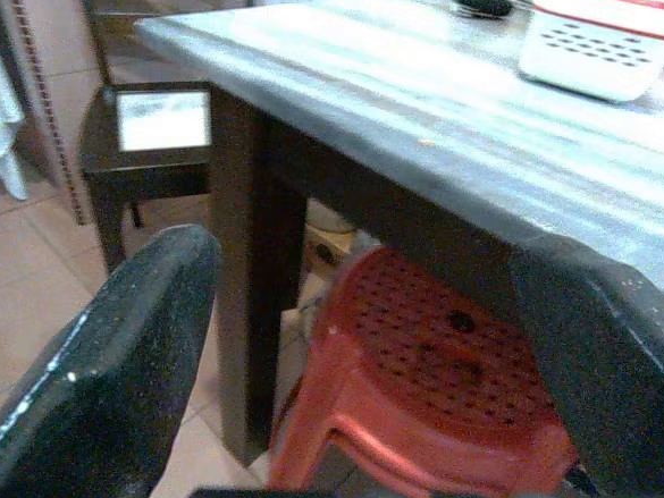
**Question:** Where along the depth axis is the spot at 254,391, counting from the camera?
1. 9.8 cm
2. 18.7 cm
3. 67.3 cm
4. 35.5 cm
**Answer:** 3

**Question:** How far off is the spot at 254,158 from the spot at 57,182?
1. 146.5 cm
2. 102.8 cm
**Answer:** 2

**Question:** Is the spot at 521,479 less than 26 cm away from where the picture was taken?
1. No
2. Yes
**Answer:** 1

